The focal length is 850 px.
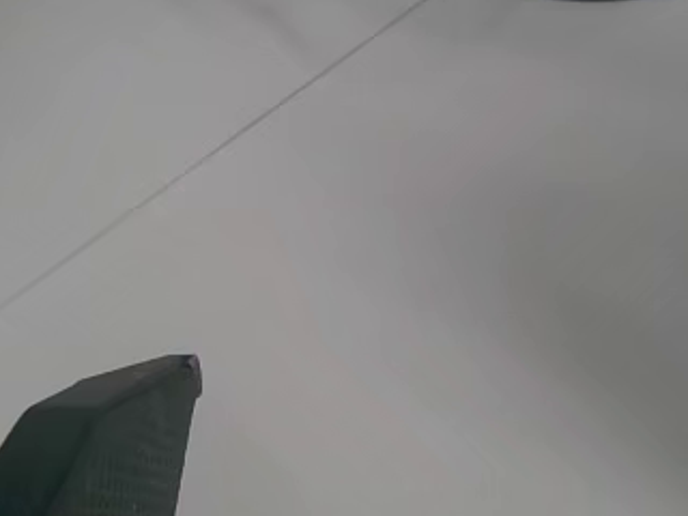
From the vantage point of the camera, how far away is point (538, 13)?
30.7 cm

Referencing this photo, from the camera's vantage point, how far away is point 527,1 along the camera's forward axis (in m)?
0.311

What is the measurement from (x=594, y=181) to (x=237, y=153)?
0.124m

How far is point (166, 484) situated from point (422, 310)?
0.550 feet

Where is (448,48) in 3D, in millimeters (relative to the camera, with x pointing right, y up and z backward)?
(38, 75, -309)

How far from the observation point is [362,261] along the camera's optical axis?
0.270m

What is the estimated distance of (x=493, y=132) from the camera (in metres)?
0.284

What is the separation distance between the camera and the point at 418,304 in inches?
10.03

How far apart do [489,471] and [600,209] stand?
0.294 feet

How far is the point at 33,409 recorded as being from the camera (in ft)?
0.259

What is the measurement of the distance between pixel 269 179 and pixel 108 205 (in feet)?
0.196

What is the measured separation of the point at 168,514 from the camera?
0.091m

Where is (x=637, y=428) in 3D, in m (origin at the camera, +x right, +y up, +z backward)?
(0.076, -0.044, -0.212)

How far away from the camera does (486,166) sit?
27.7cm

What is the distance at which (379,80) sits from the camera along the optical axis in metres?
0.309

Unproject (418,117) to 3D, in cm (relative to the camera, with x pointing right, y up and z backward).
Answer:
(2.6, 4.8, -29.6)

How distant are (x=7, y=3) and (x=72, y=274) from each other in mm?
154
